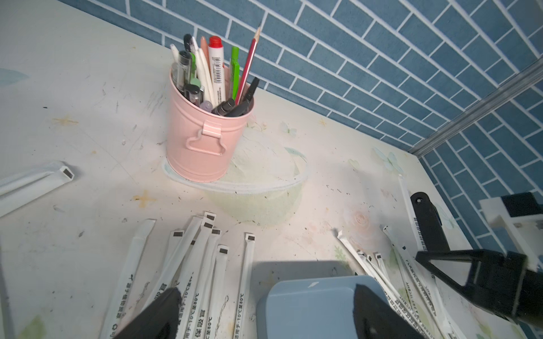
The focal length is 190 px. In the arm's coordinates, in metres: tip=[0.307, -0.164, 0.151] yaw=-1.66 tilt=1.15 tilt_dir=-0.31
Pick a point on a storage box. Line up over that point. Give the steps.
Storage box: at (305, 310)
Where the gripper would land: (204, 310)
Offset right in the picture ~ 0.127 m
Offset up in the picture ~ 0.002 m
Picture right, in the arm's axes = (cos(yaw), sin(yaw)) = (cos(-1.66), sin(-1.66)) = (-0.089, -0.996)
Picture up, in the arm's axes = (-sin(yaw), cos(yaw)) = (0.996, -0.089)
Move = offset right * picture right + offset up * picture up = 0.127 * (-0.089, -0.996) + 0.002 * (0.996, -0.089) = (-0.009, -0.127) m
Target = tip + move = (0.307, -0.164) + (-0.009, -0.127) = (0.298, -0.291) m
Length of the move = sqrt((-0.009)**2 + (-0.127)**2) = 0.127 m
Already lined up (within 0.02 m)? 0.127 >= 0.02, so no
